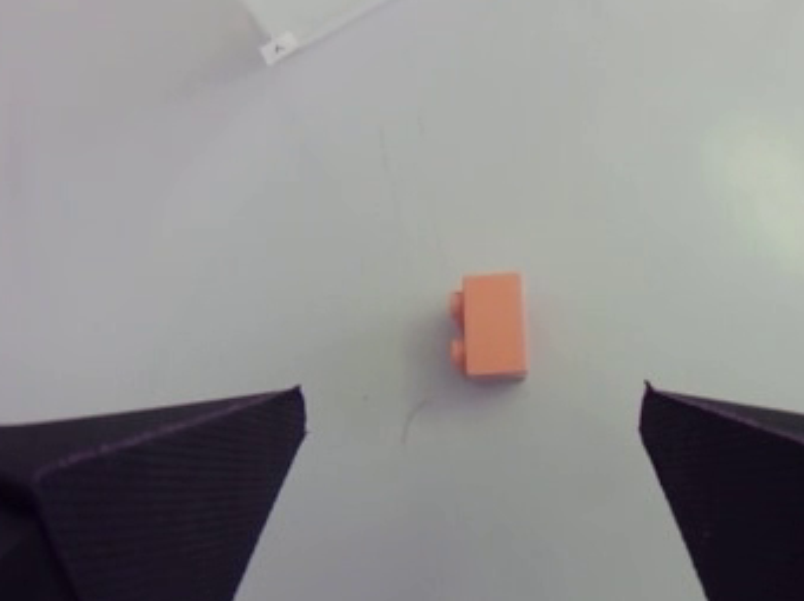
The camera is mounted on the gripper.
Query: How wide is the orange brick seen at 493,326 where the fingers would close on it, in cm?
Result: 2.1 cm
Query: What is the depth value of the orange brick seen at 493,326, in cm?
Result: 16.4 cm
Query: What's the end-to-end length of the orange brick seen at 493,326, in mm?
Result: 33 mm
